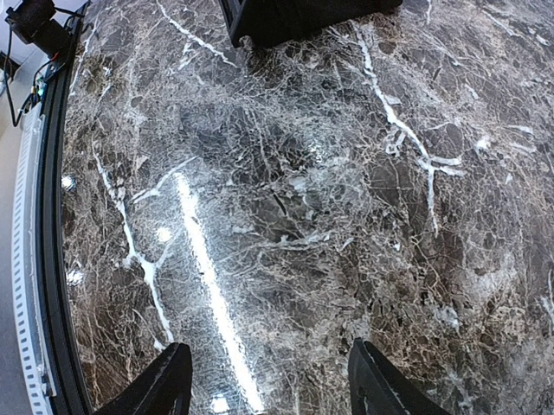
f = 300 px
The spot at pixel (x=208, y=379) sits eighteen centimetres from the camera.
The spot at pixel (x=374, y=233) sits eighteen centimetres from the camera.
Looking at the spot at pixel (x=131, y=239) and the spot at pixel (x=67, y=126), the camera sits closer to the spot at pixel (x=131, y=239).
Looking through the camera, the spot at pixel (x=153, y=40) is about thirty-two centimetres away.
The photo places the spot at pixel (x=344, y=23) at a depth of twenty-four centimetres.
